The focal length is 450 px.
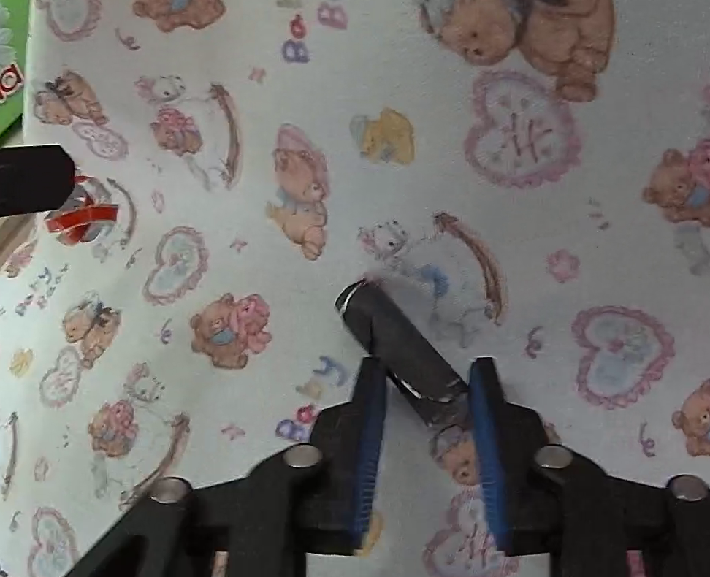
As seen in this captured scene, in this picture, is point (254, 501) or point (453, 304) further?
point (453, 304)

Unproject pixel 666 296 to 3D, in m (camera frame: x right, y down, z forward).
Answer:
(0.078, 0.003, 0.094)

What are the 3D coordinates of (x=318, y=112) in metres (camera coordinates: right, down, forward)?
(-0.011, -0.047, 0.114)

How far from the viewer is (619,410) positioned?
4.43 inches

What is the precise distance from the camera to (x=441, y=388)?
0.392ft

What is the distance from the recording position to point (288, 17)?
0.098 meters

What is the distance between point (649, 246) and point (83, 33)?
17.8 centimetres

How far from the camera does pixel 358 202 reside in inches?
5.08

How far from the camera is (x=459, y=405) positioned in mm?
122

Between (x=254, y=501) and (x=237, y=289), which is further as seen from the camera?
(x=237, y=289)

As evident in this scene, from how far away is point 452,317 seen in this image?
0.136 meters

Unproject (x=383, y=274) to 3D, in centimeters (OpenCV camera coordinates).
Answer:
(0.9, -0.4, 14.3)

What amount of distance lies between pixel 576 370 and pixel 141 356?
15.2 cm

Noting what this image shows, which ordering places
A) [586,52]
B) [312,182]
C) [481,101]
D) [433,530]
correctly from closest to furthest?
1. [586,52]
2. [481,101]
3. [433,530]
4. [312,182]

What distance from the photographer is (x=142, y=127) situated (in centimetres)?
15.1

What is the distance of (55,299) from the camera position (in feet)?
0.605

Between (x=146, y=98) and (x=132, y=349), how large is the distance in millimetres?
93

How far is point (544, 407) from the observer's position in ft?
0.391

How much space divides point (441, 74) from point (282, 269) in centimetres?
9.5

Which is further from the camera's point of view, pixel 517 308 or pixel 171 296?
pixel 171 296

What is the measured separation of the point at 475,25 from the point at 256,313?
0.117 m

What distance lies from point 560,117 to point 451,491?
0.098 meters

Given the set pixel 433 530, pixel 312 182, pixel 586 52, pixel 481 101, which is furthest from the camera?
pixel 312 182
